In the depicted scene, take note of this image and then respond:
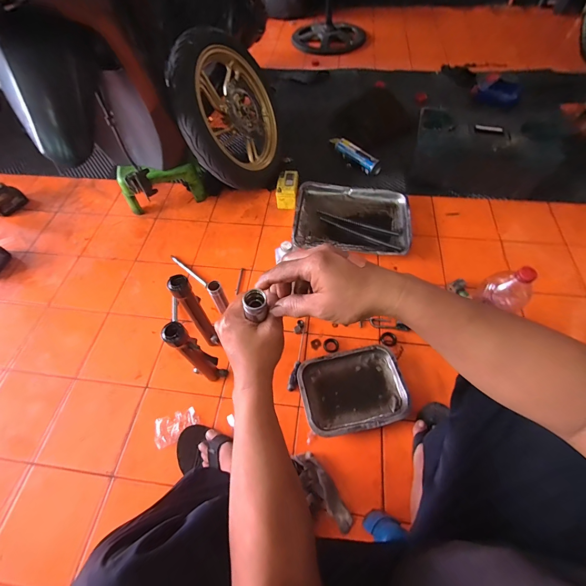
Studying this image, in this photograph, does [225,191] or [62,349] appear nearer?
[62,349]

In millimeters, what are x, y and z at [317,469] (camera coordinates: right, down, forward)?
(53, 382, 660)

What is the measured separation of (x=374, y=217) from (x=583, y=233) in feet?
2.199

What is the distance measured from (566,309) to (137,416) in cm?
122.9

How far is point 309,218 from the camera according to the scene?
3.494 feet

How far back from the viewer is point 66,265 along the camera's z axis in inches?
40.90

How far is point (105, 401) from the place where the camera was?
78.3cm

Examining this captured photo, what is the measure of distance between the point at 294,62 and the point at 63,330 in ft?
6.293

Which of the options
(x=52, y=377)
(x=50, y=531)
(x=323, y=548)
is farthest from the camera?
(x=52, y=377)

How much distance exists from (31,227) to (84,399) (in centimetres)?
76.7

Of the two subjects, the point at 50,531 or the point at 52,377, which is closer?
the point at 50,531

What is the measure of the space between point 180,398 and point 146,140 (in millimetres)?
807

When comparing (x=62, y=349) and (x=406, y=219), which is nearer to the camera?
(x=62, y=349)

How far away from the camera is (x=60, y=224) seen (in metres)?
1.138

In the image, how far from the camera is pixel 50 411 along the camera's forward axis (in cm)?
77.0

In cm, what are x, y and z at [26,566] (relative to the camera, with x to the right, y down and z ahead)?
(-53.6, 55.0, 61.3)

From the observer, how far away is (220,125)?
1.045 m

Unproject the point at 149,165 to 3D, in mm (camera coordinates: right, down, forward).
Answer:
(-502, -445, 1066)

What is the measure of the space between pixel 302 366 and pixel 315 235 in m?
0.471

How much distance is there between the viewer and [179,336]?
56.4cm

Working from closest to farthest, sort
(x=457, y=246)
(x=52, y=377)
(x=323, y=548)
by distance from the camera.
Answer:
(x=323, y=548) → (x=52, y=377) → (x=457, y=246)

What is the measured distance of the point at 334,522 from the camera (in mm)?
622

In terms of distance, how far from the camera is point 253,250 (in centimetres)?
103.6
